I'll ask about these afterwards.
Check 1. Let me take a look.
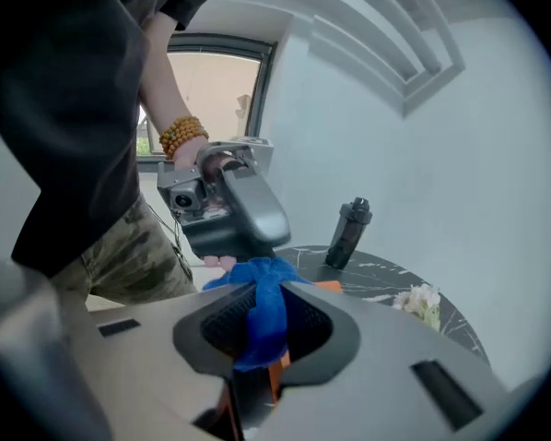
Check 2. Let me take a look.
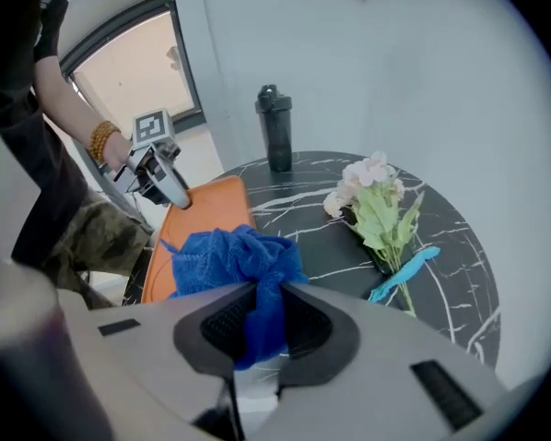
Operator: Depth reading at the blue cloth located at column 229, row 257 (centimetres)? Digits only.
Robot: 11.6
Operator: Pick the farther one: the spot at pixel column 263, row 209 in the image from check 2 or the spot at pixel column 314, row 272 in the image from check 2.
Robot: spot at pixel column 263, row 209 in the image from check 2
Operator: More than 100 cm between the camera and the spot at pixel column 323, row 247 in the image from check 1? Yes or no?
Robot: No.
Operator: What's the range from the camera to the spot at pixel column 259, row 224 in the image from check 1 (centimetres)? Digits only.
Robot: 8.9
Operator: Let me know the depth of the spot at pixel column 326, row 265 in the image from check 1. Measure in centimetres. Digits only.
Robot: 40.8
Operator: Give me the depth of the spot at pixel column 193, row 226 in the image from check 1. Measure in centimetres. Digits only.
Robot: 13.8
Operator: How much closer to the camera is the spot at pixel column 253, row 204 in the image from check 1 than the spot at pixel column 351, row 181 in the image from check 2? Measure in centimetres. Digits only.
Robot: 9.9
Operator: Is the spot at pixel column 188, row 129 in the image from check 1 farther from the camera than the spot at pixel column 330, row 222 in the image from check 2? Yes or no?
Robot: No.
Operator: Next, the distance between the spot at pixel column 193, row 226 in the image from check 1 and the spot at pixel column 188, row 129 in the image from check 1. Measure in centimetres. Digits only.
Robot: 15.0
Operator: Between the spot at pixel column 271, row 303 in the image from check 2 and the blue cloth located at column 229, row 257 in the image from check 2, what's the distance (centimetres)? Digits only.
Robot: 5.2
